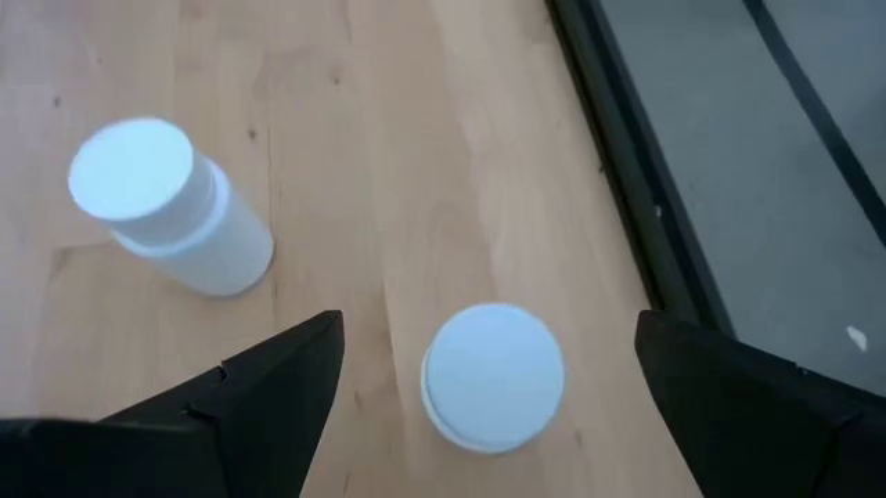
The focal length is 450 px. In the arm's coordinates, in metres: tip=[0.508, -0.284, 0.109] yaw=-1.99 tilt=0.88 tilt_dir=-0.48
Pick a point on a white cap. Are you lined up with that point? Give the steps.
White cap: pixel (493, 372)
Spot straight below the gripper: (476, 354)
Error right in the picture ≈ 0.006 m
Error up in the picture ≈ -0.005 m
Picture right, in the arm's axes = (cos(yaw), sin(yaw)) = (cos(-1.99), sin(-1.99)) = (-0.407, -0.913)
Picture up, in the arm's axes = (-sin(yaw), cos(yaw)) = (0.913, -0.407)
Move = error right × picture right + error up × picture up = 0.006 × (-0.407, -0.913) + (-0.005) × (0.913, -0.407) = (-0.007, -0.003) m
Goal = tip + move = (0.508, -0.284) + (-0.007, -0.003) = (0.501, -0.287) m
Length of the move = √((-0.007)² + (-0.003)²) = 0.008 m
Lined up (within 0.02 m)? 0.008 < 0.02, so yes
